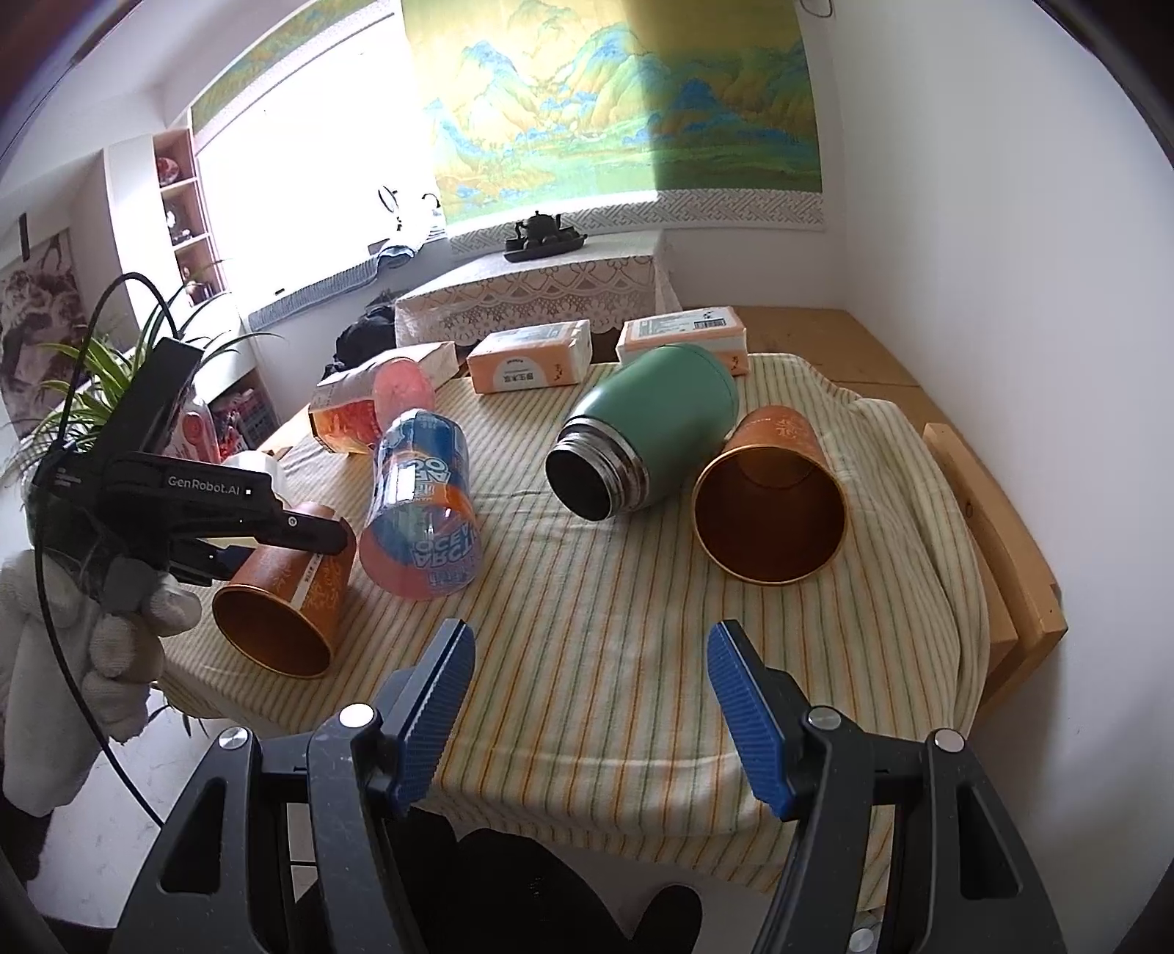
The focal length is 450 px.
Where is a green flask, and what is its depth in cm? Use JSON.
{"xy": [662, 415], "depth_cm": 23.9}
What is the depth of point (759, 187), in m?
1.252
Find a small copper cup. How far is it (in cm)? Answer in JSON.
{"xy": [768, 501], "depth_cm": 25.7}
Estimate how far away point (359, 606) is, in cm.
24.7
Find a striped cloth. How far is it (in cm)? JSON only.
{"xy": [588, 737], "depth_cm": 17.2}
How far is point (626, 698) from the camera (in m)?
0.184
